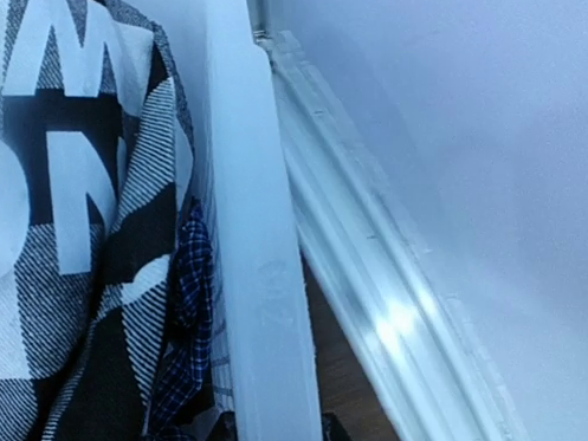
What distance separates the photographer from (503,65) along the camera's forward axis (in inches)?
4.64

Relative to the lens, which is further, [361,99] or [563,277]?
[361,99]

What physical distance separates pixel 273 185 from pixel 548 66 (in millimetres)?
92

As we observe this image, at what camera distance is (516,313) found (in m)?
0.167

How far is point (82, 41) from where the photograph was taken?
3.33 inches

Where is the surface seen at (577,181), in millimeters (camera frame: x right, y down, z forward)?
(93, -13, 108)

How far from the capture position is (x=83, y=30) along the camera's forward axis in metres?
0.085

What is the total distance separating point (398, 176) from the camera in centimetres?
21.9

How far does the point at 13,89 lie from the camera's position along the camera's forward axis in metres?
0.073

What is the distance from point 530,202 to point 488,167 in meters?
0.024

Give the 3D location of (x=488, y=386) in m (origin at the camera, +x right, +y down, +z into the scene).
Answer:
(0.107, 0.090, 0.190)

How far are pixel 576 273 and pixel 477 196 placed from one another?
57 millimetres

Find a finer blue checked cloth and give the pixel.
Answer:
(183, 292)

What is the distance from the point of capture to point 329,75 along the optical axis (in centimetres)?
23.9

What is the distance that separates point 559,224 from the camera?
12.4 cm

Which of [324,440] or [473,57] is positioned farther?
[473,57]

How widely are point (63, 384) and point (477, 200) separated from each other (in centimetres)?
16.8

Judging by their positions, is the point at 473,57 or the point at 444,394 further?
the point at 444,394
